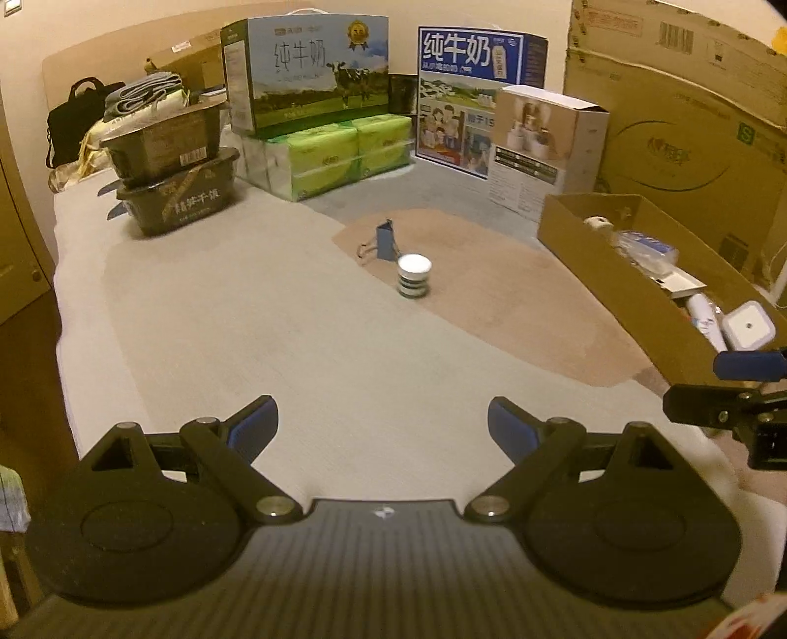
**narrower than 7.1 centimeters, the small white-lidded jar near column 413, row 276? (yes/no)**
Yes

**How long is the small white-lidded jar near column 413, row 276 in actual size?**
Approx. 4.4 centimeters

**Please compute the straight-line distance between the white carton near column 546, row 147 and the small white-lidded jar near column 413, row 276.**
Approx. 27.8 centimeters

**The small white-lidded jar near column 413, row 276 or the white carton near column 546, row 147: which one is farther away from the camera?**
The white carton

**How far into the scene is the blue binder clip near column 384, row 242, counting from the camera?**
Approx. 39.5 centimeters

